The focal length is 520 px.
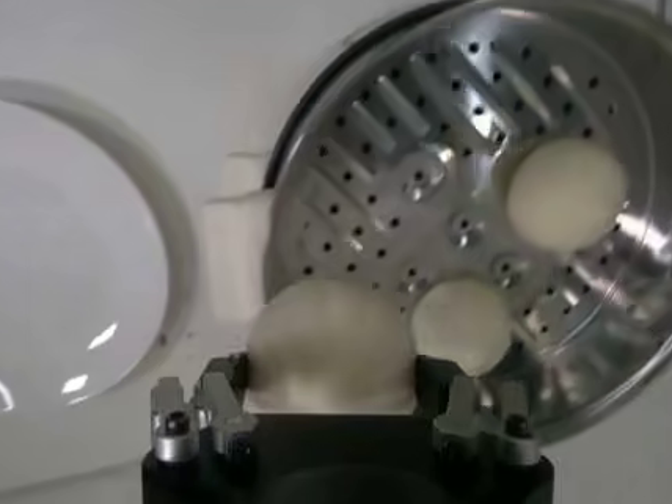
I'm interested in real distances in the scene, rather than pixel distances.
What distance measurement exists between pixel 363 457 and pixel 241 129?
37.6 centimetres

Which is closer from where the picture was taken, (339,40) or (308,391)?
(308,391)

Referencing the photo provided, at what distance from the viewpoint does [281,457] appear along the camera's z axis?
147mm

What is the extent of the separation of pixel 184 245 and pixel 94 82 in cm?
16.6

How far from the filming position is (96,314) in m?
0.508

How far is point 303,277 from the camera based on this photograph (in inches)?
14.91

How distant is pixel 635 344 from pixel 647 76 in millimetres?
180

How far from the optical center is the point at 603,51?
341mm

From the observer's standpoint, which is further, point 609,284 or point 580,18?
point 609,284

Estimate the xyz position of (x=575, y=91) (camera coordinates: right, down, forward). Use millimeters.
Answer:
(159, -107, 354)

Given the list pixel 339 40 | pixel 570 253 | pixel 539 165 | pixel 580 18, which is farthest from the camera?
pixel 339 40

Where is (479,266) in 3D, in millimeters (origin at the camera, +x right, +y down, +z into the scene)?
(106, 10, 395)

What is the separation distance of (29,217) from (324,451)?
0.428 m

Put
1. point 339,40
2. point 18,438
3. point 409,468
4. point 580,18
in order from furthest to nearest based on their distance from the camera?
point 18,438, point 339,40, point 580,18, point 409,468

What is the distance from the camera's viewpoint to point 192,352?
545mm

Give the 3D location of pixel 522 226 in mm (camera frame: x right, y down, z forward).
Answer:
(131, -18, 375)

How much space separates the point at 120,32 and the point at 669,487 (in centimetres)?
62.9

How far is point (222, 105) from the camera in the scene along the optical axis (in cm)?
46.0

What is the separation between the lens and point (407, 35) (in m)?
0.304

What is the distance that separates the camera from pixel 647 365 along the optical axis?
36.2cm

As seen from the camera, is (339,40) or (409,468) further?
(339,40)

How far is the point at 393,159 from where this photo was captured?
1.162 feet

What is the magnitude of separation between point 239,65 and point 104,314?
27.6 cm
